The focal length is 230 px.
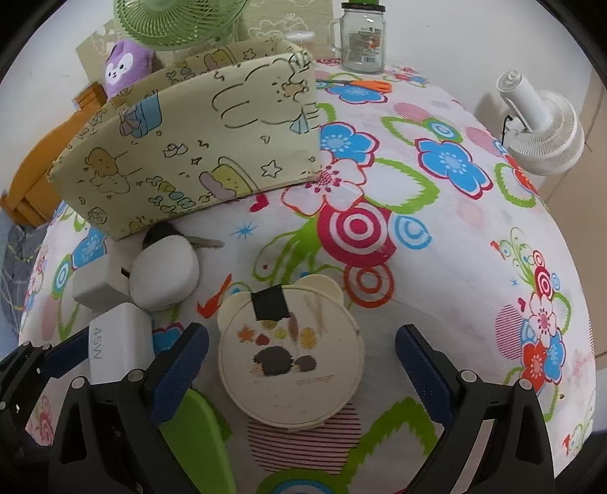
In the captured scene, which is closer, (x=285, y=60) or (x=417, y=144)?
(x=285, y=60)

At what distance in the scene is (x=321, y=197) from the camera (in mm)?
162

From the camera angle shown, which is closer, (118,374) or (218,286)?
(118,374)

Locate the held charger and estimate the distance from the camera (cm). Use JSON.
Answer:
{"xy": [117, 342], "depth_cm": 9.3}

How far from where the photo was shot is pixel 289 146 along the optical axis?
0.133 metres

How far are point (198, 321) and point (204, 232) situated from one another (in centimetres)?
6.5

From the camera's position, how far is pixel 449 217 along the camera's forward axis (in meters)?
0.144

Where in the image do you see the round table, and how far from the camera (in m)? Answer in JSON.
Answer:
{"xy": [455, 266], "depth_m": 0.127}

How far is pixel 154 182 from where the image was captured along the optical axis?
0.126m

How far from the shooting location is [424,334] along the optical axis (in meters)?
0.111

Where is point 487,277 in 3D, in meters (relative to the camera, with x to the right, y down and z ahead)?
(0.124, 0.012, 0.119)

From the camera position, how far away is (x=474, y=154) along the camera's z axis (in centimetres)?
17.8

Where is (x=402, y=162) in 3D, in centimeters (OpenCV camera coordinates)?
(8.6, -8.3, 17.4)

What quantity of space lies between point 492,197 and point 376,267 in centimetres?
14.0

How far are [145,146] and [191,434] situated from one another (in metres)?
0.164

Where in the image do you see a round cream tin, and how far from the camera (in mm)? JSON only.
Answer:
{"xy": [292, 357], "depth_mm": 104}

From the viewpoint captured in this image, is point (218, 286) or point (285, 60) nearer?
point (285, 60)

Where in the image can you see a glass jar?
(362, 41)

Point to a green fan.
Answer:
[178,22]

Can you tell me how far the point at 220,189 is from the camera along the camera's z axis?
15.0 centimetres

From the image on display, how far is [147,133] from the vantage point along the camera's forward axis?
95 millimetres

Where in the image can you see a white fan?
[542,129]

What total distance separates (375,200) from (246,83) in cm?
11.3
